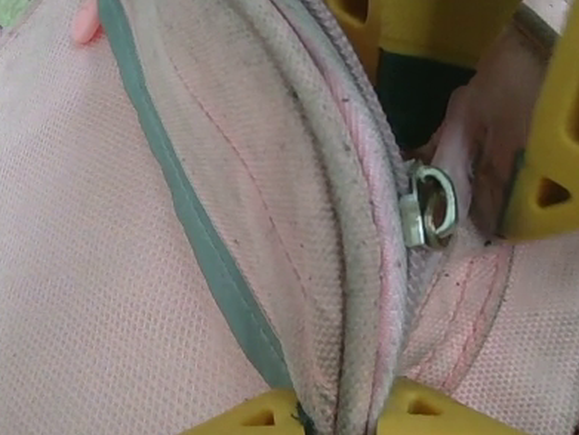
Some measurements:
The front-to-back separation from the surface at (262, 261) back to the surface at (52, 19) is eleven centimetres.
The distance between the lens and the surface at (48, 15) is twenty-one centimetres.
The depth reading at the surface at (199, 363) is twelve centimetres.
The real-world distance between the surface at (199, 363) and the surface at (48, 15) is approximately sixteen centimetres.
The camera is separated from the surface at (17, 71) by twenty-two centimetres.
